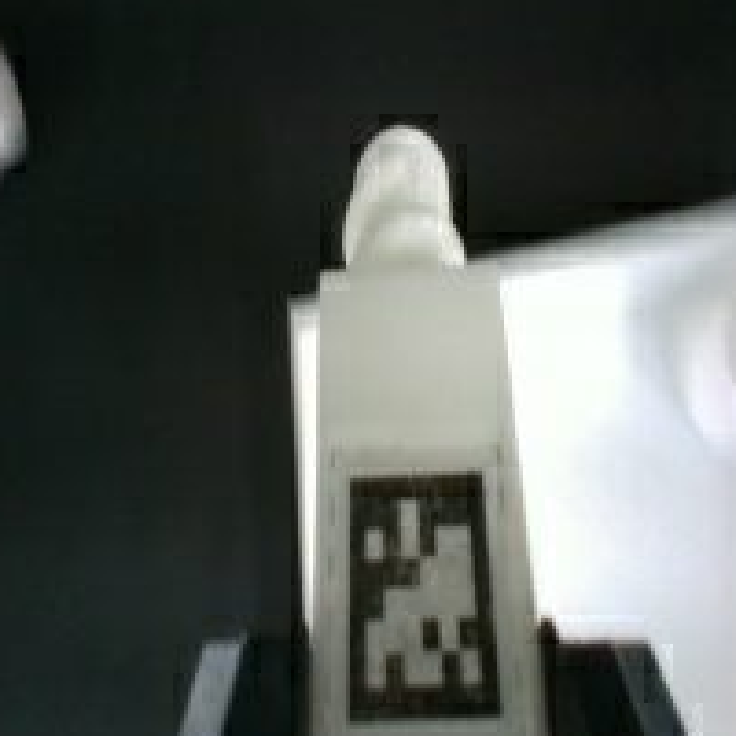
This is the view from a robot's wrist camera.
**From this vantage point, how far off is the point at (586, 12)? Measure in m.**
Roughly 0.211 m.

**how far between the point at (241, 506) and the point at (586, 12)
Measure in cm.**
Approximately 16.0 cm.

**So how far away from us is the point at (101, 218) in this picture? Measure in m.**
The depth is 0.217 m.

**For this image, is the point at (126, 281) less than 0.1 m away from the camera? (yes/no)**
No.

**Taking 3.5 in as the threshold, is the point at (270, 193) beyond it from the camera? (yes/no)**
Yes.

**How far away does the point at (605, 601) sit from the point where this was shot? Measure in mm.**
I'd say 199 mm.

